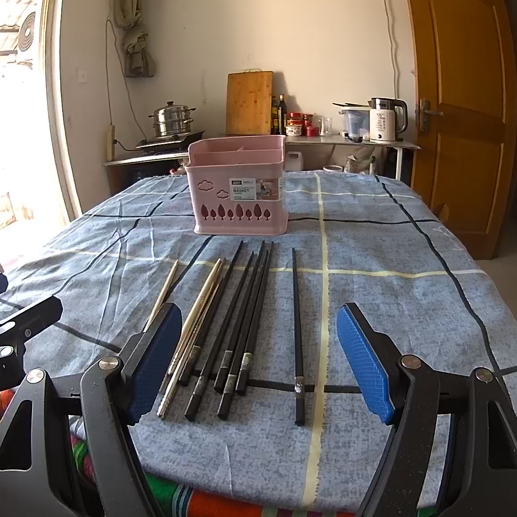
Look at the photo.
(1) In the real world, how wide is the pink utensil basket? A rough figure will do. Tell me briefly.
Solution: 6 inches or so.
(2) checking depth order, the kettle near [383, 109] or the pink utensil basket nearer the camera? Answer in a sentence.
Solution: That's the pink utensil basket.
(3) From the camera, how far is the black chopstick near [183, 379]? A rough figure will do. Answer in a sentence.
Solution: It's roughly 8 inches from the lens.
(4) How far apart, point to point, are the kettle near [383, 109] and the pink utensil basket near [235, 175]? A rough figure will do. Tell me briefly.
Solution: Approximately 45 inches.
